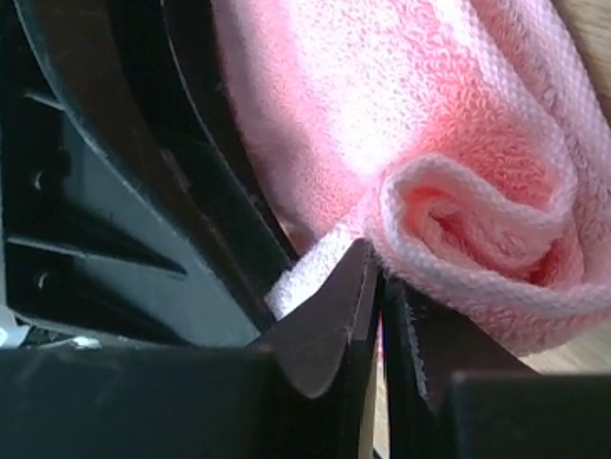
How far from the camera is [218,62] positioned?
0.198 metres

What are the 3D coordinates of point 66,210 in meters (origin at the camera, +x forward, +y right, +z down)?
(0.186, -0.064, -0.006)

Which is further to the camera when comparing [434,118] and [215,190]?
[215,190]

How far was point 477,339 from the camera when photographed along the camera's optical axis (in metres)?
0.088

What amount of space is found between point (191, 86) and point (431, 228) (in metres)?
0.094

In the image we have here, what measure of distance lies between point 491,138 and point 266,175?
9.4 centimetres

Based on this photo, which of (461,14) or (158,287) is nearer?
(461,14)

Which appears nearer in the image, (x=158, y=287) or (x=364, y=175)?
(x=364, y=175)

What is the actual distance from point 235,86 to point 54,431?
0.169 metres

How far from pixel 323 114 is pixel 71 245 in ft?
0.242

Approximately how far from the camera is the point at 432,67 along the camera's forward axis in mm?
120

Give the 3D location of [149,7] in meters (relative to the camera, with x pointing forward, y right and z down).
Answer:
(0.179, -0.042, -0.060)

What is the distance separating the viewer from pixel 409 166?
0.375ft

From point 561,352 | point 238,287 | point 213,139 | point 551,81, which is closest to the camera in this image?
point 551,81

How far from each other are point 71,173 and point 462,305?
118 mm

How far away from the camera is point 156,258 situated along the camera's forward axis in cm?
17.0

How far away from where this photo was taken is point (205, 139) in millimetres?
181

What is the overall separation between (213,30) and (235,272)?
0.079 meters

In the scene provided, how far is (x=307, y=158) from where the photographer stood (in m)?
0.173

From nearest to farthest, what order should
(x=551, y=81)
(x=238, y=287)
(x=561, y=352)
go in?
(x=551, y=81) → (x=561, y=352) → (x=238, y=287)

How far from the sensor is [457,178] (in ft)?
0.369

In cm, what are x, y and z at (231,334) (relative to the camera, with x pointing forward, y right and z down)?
(15.9, -1.7, 2.4)

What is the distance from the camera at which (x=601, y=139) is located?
0.100 m
